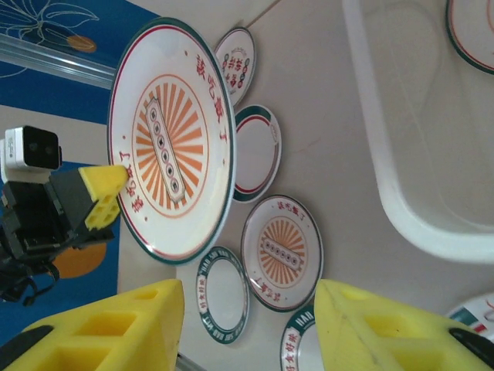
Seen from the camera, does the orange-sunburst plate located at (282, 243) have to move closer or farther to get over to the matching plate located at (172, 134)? Closer
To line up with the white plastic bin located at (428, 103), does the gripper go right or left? Right
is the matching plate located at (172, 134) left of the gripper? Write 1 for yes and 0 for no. 1
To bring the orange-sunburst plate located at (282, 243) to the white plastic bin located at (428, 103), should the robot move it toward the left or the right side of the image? Right
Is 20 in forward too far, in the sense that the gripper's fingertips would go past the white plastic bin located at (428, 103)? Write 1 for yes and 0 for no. 1
